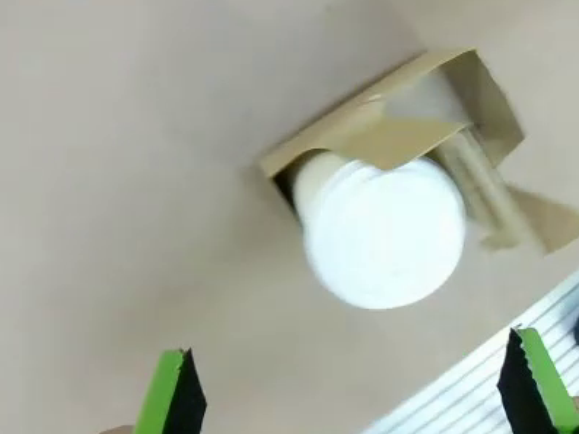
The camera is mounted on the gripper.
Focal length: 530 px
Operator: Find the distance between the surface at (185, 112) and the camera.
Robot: 422 millimeters
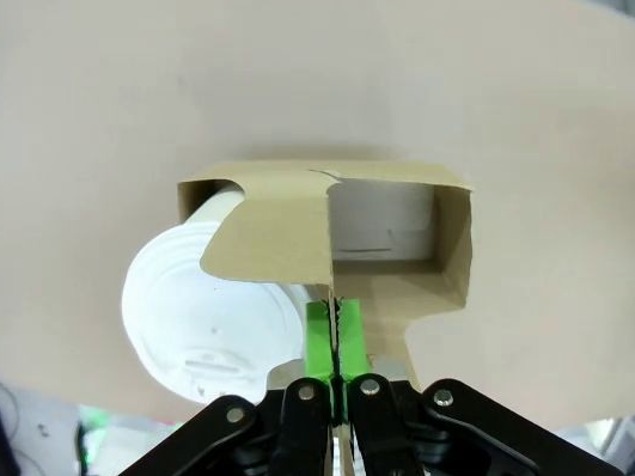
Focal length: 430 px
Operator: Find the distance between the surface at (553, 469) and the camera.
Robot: 76 millimeters
